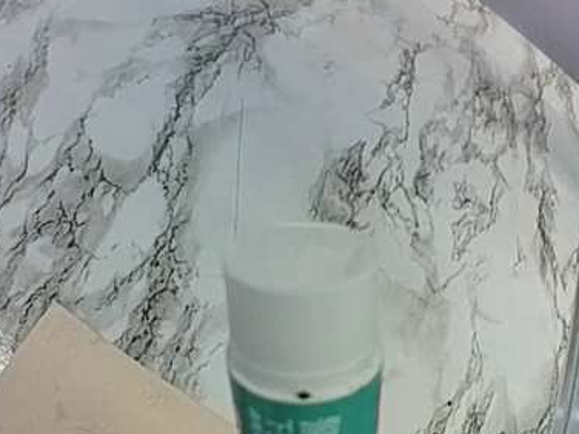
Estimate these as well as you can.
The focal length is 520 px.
From the lens, point (447,339) is about 12.1 inches away.
From the lens, point (202,74) is about 12.8 inches away.
From the lens, point (547,174) is about 16.6 inches away.
From the lens, point (544,297) is about 14.0 inches away.
